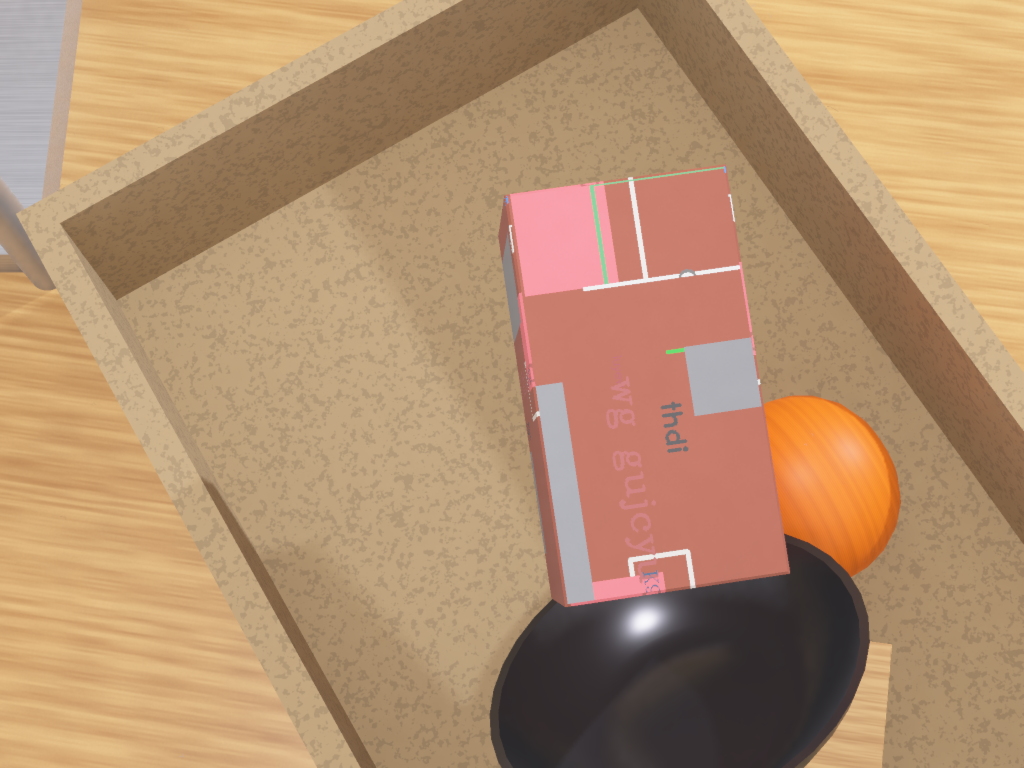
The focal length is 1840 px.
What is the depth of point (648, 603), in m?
0.62
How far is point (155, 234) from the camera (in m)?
0.69
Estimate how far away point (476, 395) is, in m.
0.69
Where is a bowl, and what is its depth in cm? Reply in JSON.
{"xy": [687, 674], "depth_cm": 60.4}
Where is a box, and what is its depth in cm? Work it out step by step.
Location: (640, 386)
Opposite edges: (610, 180), (671, 590)
Apparent size = √((671 − 610)² + (590 − 180)²) = 415 px
Actual size ≈ 12.1 cm
Depth = focal length × actual size / apparent size = 1840 × 12.1 / 415 = 53.6 cm
